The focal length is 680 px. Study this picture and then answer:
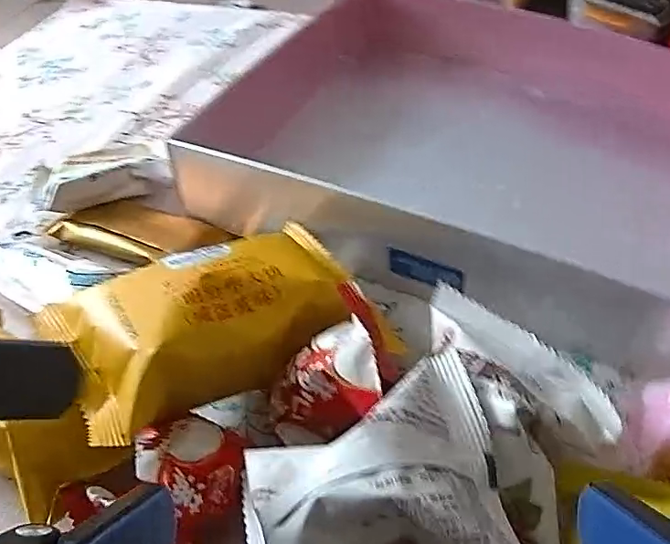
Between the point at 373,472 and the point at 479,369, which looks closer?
the point at 373,472

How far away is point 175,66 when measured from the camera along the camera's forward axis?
44.2 cm

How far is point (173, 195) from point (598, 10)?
0.895 meters

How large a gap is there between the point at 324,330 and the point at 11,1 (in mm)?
1660

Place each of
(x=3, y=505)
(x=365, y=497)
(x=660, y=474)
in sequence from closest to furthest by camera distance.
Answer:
(x=365, y=497)
(x=660, y=474)
(x=3, y=505)

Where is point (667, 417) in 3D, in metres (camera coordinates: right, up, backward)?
(0.108, -0.046, -0.200)

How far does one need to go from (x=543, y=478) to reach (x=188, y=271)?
0.423 ft

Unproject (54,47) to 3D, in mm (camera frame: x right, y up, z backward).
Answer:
(-224, 182, -491)

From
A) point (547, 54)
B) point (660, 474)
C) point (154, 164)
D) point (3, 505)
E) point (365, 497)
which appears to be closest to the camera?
point (365, 497)

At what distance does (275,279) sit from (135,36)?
34.2 centimetres

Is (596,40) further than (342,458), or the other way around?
(596,40)

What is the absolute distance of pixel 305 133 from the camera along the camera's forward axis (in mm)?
363

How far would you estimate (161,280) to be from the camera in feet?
0.715

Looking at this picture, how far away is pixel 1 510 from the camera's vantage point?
0.735 feet

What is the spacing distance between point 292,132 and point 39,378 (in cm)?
25.0

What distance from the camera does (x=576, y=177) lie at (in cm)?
32.8

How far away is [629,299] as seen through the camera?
22.0cm

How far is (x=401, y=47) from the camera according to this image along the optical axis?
417 millimetres

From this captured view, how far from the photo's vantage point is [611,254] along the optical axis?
289 mm

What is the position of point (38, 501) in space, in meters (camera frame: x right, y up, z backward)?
(-0.097, -0.072, -0.197)

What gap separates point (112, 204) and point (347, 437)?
22.3 centimetres

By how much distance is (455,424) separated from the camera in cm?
17.5
